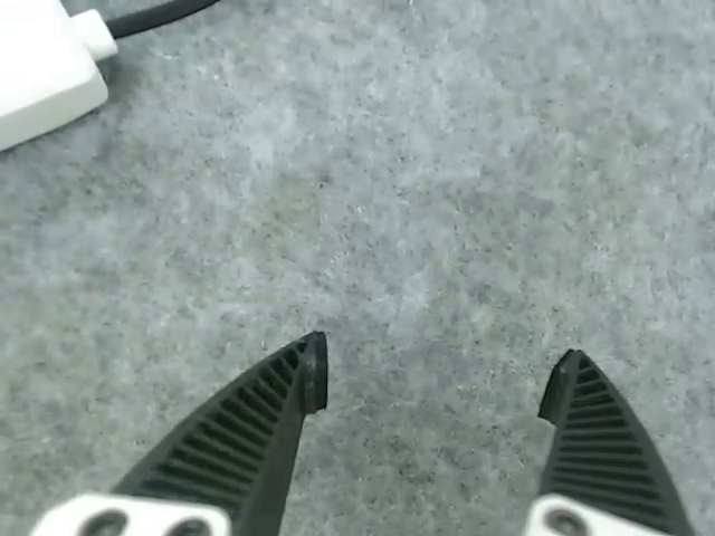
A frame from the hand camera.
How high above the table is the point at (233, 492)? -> 6.4 centimetres
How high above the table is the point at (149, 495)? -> 6.6 centimetres
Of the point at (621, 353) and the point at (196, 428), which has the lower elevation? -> the point at (621, 353)
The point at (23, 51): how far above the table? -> 1.8 centimetres
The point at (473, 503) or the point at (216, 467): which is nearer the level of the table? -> the point at (473, 503)
